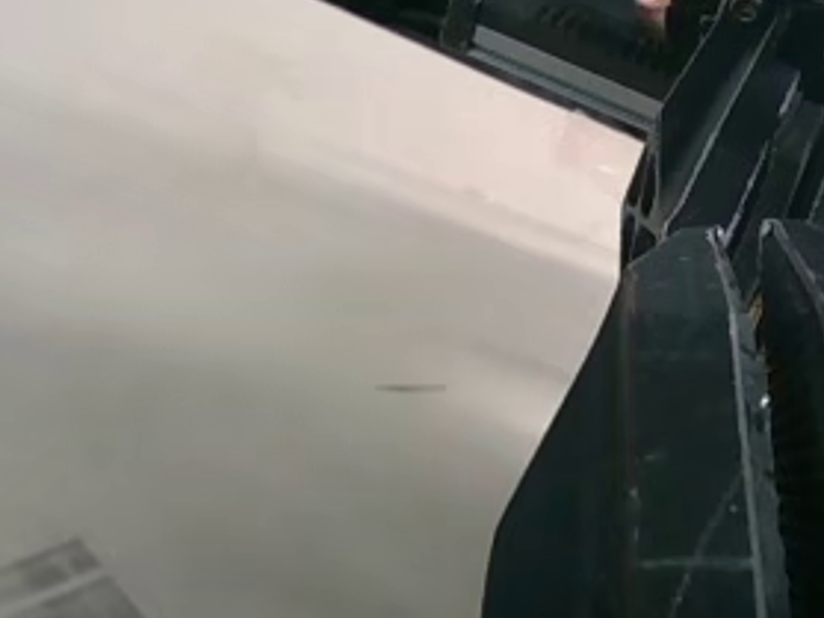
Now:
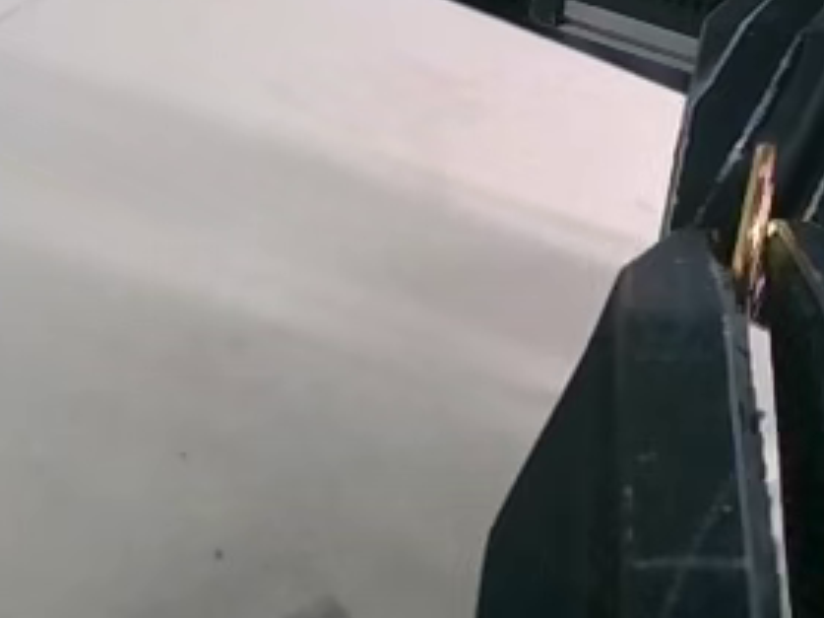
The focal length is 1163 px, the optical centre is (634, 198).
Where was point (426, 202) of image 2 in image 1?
[235, 170]
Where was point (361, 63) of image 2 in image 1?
[178, 34]
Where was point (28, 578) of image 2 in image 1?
out of view
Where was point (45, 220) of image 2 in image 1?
out of view
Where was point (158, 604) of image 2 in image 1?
out of view
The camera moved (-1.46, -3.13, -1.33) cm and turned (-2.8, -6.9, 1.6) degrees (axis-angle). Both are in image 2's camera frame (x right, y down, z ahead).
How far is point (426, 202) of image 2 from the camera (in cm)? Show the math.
Same point in image 1: (235, 170)
Lens distortion: small
Without the rotation = (235, 170) rotated by (2.8, 6.9, -1.6) degrees = (384, 124)
Disparity in y = 124 - 202 = -78 px
Pixels from centre = 124 - 198 = -74 px
Depth = (focal length × move down - pixels from centre × move ahead) / disparity = (1163 × (-3.13) - (-74) × (-1.33)) / (-78) = (-3640.19 - 98.42) / (-78) = -3738.61 / (-78) = 47.9 cm
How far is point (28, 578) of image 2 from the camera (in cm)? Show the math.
Same point in image 1: out of view, so can't triangulate
Depth by eye ≈ 26.9 cm
